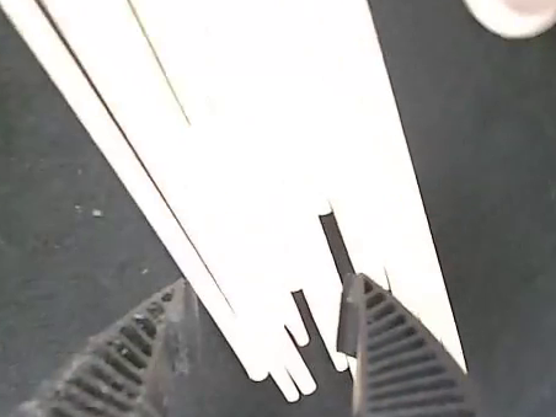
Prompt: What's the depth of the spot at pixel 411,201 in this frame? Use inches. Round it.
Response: 7 inches.

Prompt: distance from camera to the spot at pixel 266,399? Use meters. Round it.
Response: 0.17 meters.

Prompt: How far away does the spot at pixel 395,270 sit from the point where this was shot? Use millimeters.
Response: 173 millimeters.

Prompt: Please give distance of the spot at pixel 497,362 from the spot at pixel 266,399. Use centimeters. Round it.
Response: 8 centimeters.

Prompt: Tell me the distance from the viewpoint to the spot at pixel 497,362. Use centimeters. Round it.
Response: 19 centimeters.

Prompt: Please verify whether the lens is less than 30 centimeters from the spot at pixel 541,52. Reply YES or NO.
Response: YES.

